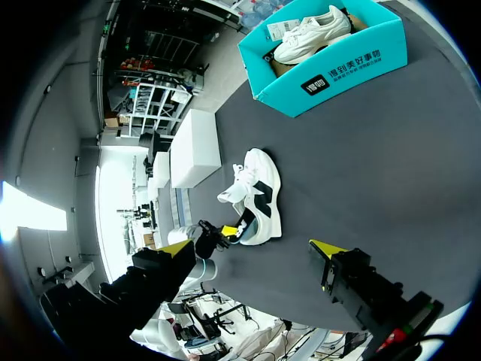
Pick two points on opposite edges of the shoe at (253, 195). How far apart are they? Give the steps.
Physical size ≈ 24.4 cm
Edge pixels: (238, 165), (274, 237)
Size in the image = √((274 - 238)² + (237 - 165)²) = 80 px
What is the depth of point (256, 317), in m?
1.626
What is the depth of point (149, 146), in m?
3.779
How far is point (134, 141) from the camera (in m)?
3.866
